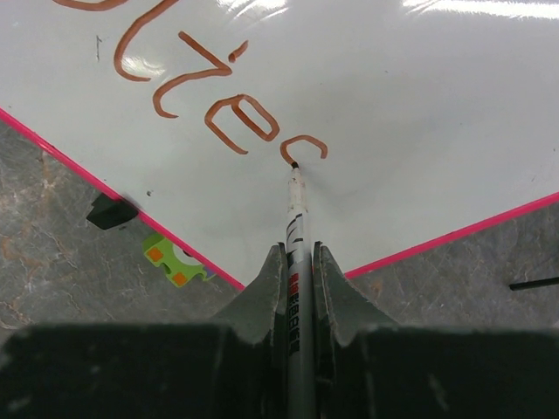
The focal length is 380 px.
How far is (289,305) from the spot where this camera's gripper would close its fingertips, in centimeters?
6.2

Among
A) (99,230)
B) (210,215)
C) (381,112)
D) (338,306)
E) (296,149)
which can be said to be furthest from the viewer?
(99,230)

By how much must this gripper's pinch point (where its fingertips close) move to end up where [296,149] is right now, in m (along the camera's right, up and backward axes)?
(-0.002, 0.045, -0.029)

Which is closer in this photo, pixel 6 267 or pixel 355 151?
pixel 355 151

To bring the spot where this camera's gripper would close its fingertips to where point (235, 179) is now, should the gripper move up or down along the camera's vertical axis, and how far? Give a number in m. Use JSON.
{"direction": "up", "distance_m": 0.033}

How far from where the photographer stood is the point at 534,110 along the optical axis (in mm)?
146

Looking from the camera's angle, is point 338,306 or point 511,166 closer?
point 338,306

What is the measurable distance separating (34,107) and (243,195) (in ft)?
0.343

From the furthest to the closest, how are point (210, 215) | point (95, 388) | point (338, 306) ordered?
point (210, 215) → point (338, 306) → point (95, 388)

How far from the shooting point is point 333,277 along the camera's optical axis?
0.338 feet

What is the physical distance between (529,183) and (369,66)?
0.099m

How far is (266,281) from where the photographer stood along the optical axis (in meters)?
0.102

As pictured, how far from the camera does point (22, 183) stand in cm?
22.4

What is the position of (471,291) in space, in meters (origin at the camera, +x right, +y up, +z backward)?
(0.224, -0.095, -0.422)

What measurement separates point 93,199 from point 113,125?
7.4 cm

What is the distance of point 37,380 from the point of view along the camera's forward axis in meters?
0.033

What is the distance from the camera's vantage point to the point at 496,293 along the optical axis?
44.4 centimetres

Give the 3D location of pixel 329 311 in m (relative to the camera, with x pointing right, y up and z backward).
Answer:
(0.011, -0.022, -0.080)

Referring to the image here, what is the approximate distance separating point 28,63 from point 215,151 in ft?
0.276

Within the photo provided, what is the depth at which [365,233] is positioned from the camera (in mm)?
212

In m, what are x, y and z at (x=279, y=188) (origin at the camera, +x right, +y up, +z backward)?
(0.000, 0.011, -0.197)

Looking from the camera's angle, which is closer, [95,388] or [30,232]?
[95,388]

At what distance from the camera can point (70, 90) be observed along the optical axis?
0.569ft

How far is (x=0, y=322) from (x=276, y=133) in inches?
8.31

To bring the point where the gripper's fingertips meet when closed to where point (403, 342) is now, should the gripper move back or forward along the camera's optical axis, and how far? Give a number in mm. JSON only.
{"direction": "back", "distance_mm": 117}

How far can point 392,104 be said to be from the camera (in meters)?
0.154

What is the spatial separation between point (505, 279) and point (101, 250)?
43.9 centimetres
